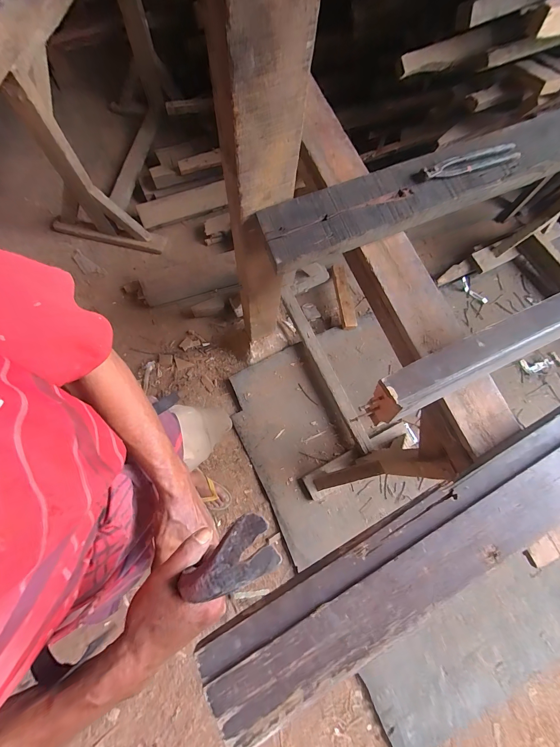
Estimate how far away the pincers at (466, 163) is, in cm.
63.2
